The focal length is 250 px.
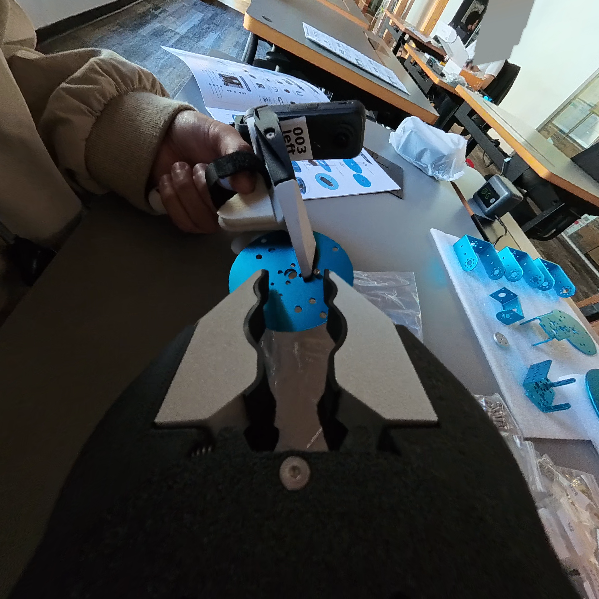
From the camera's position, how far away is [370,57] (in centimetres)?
109.8

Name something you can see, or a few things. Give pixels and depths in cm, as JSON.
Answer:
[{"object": "grey table", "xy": [382, 226], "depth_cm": 38.0}, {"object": "white foam sheet", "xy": [508, 364], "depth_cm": 30.5}, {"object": "round blue metal disc", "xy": [291, 301], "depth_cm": 14.7}, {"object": "empty bag", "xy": [389, 291], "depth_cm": 29.0}]

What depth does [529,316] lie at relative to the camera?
0.384m

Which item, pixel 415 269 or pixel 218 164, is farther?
pixel 415 269

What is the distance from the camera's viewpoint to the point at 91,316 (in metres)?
0.178

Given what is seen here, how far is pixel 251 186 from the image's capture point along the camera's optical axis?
0.174 metres

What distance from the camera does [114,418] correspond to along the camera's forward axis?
0.208 ft

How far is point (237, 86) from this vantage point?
42.0cm

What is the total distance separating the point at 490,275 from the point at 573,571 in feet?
1.107

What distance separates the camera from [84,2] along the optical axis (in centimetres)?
186.4

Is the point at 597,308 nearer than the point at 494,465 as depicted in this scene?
No

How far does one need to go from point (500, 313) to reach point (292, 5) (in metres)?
1.541

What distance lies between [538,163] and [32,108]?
1723 mm

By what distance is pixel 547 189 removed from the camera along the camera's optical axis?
60.70 inches

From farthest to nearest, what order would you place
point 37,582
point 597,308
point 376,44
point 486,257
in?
point 376,44
point 597,308
point 486,257
point 37,582

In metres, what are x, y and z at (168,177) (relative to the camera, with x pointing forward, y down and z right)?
(0.199, -0.096, -0.104)

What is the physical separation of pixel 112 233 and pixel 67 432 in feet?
0.510

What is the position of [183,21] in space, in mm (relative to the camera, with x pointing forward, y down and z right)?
(2624, -2904, -1210)
